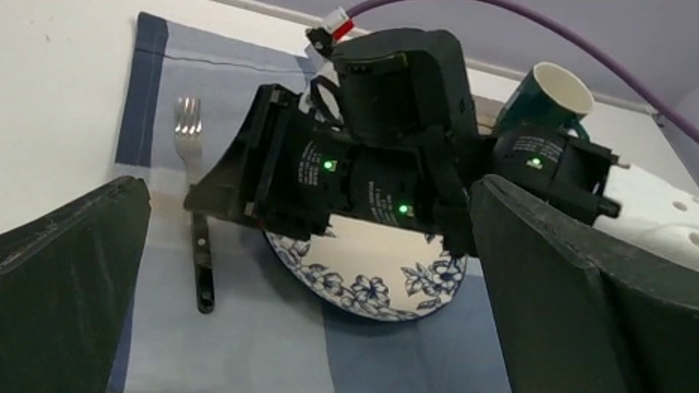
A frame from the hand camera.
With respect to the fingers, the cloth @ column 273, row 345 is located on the left.
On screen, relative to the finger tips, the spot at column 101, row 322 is lower.
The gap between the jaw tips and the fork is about 448 mm.
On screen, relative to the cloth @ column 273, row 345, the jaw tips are higher.
